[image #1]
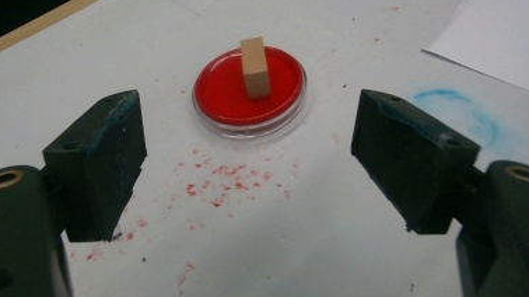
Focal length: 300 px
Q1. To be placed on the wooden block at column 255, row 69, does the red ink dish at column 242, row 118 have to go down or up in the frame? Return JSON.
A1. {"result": "up"}

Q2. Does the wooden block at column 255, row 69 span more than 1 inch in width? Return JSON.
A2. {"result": false}

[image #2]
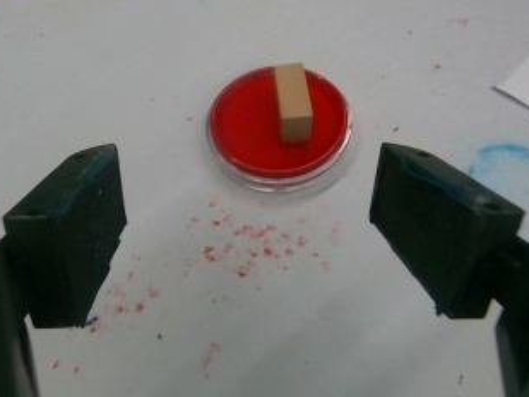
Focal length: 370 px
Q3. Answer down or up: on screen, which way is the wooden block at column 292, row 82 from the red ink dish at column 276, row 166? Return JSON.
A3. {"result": "up"}

